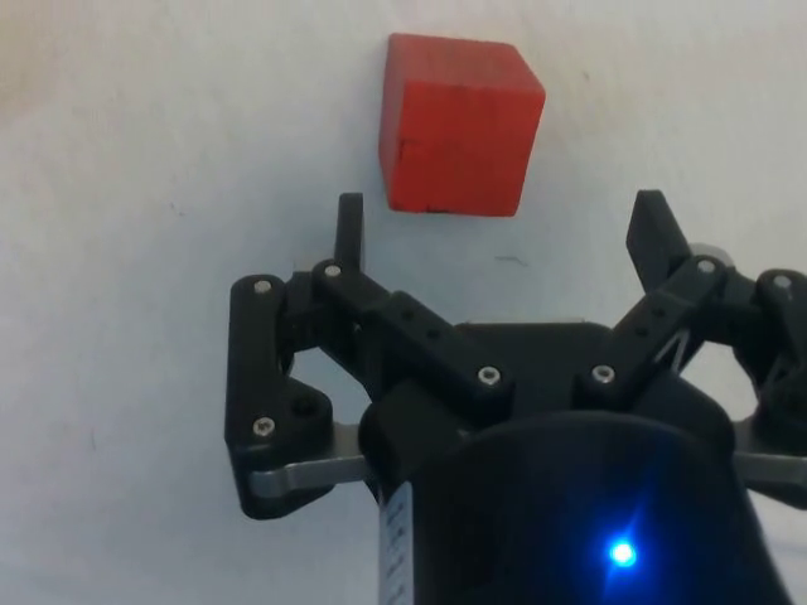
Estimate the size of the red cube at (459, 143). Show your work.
True size: about 6.5 cm
Opposite edges: (454, 212), (469, 40)
Size in pixels = sqrt((469 - 454)^2 + (212 - 40)^2) = 173 px
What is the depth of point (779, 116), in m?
0.33
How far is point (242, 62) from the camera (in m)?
0.29
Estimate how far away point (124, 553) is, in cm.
45.4
